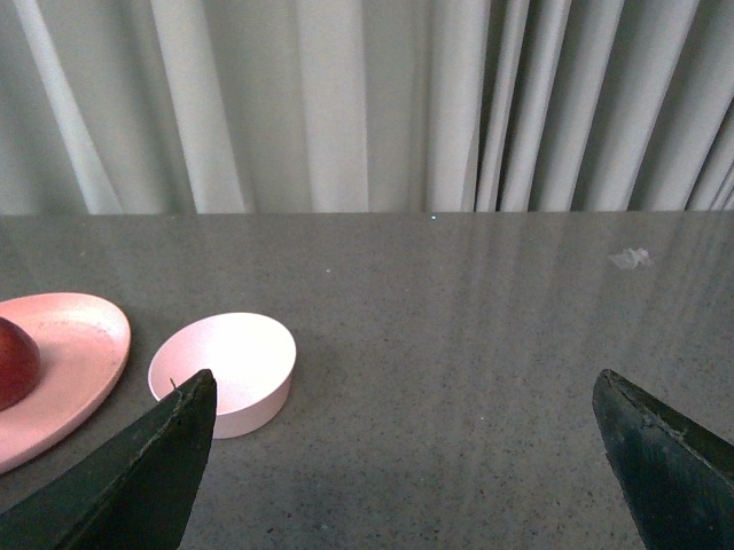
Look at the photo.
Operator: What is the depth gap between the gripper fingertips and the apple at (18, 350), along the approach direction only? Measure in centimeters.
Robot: 22.7 centimeters more.
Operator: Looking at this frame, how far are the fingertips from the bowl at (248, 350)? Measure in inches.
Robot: I'd put it at 14.3 inches.
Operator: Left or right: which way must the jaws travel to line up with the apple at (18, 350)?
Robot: That's left.
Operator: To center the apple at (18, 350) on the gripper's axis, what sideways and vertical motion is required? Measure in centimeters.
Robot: Move the gripper 30.6 centimeters to the left and 17.5 centimeters down.
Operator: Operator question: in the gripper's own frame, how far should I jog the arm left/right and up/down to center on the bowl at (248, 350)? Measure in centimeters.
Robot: The in-plane displacement from the gripper axis to the bowl at (248, 350) amounts to 12.4 centimeters to the left and 20.9 centimeters down.
